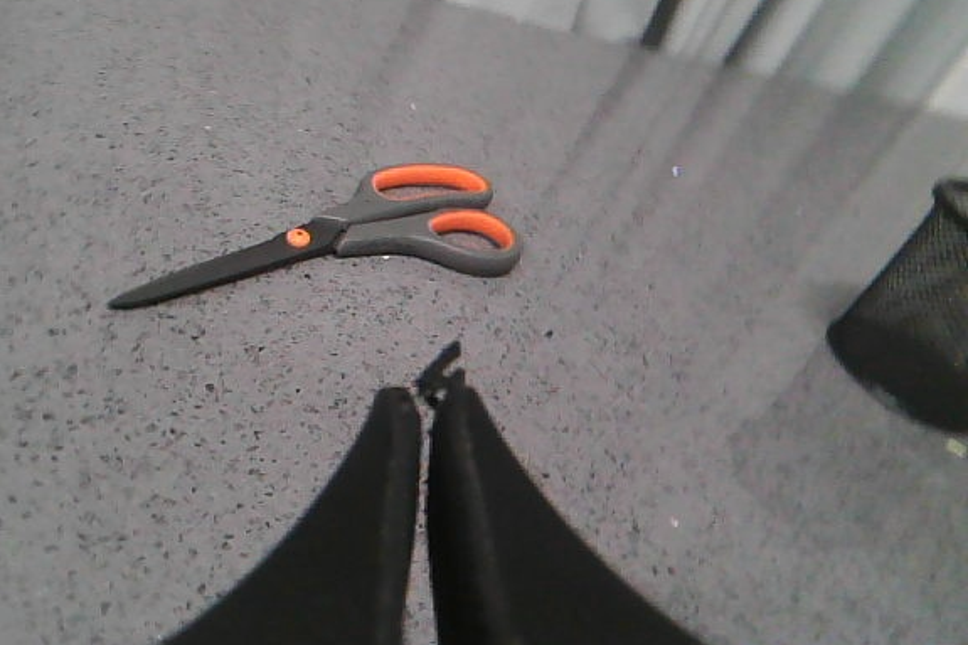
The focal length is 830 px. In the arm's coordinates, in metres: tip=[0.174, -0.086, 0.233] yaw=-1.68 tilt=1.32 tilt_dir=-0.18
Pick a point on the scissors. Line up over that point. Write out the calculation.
Scissors: at (379, 223)
Where the gripper would land: below the picture
Error right in the picture ≈ 0.020 m
Error up in the picture ≈ 0.223 m
Picture right, in the arm's axes = (cos(yaw), sin(yaw)) = (cos(-1.68), sin(-1.68)) = (-0.109, -0.994)
Picture up, in the arm's axes = (-sin(yaw), cos(yaw)) = (0.994, -0.109)
Move = error right × picture right + error up × picture up = 0.020 × (-0.109, -0.994) + 0.223 × (0.994, -0.109) = (0.219, -0.044) m
Goal = tip + move = (0.174, -0.086) + (0.219, -0.044) = (0.393, -0.130) m
Length of the move = √(0.219² + (-0.044)²) = 0.223 m
Lined up to begin with (within 0.02 m)? 0.223 ≥ 0.02, so no
